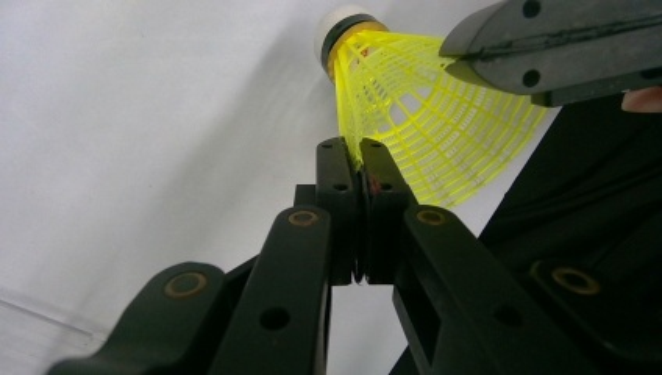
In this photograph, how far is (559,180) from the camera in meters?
0.28

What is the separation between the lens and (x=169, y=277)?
0.188ft

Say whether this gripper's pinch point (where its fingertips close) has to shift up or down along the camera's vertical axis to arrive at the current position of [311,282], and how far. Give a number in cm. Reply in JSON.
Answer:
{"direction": "down", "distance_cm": 2.0}

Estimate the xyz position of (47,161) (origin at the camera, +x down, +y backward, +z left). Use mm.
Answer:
(-11, -139, 117)

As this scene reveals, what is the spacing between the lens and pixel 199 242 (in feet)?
0.52

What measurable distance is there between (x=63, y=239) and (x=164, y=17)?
0.10 m

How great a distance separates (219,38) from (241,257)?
0.332 ft

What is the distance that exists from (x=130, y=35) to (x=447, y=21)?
14.8 centimetres

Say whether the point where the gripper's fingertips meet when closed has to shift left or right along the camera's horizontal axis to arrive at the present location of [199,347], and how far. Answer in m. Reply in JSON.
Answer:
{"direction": "left", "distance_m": 0.023}

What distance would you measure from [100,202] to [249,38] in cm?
9.7

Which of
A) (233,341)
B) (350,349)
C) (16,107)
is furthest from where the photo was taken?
(350,349)

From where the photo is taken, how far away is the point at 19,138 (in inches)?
5.31

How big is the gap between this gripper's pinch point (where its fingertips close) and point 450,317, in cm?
6.2

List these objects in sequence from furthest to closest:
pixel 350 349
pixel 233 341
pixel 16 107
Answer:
pixel 350 349
pixel 16 107
pixel 233 341

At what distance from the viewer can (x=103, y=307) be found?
153 millimetres

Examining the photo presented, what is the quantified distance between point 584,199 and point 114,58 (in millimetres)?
333

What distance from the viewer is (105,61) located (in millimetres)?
138

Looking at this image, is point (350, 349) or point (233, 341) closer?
point (233, 341)

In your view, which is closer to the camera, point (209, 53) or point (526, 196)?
point (209, 53)

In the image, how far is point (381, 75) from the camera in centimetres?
10.8

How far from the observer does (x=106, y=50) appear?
5.42 inches

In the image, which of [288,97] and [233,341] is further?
[288,97]

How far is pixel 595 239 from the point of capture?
10.80 inches

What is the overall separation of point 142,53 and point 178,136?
1.43 inches

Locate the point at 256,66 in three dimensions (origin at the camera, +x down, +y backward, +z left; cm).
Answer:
(-5.5, -15.3, 3.4)

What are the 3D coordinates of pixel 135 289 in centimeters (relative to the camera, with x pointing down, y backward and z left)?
(4.7, -15.6, 9.1)

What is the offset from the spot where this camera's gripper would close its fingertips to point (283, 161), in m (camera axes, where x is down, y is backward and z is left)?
(-0.008, -0.056, 0.028)
